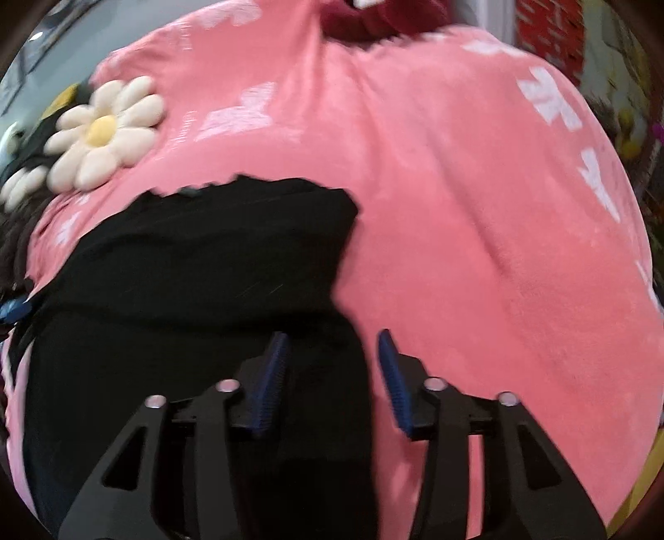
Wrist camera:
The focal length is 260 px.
Q: What's the distance from my viewpoint to the spot at pixel <350, 216>? Report lengths in mm. Roughly is fine.
A: 219 mm.
Q: What's the distance from my viewpoint to the spot at pixel <411, 158>? Report lengths in mm. Roughly is fine.
A: 317 mm.
Q: What's the distance from my viewpoint to the spot at pixel <126, 211>? Report lengths in mm. Roughly is fine.
A: 255 mm.
Q: What's the distance from my viewpoint to the spot at pixel <210, 87>? Report lengths in mm. Roughly is fine.
A: 589 mm.
Q: What's the distance from my viewpoint to the spot at pixel <313, 299>? Report lengths in mm. Roughly is fine.
A: 151 mm.
Q: What's the distance from my viewpoint to the spot at pixel <389, 160>? Report lengths in mm. Roughly is fine.
A: 333 mm.
Q: If I'm looking through this camera, how far away is the spot at pixel <120, 360>? Report lengths in mm. Roughly is fine.
A: 128 mm.
Q: How far is the spot at pixel <350, 216> located from the spot at pixel <210, 87>? Report lengths in mm. Roughly is fine.
A: 761 mm.
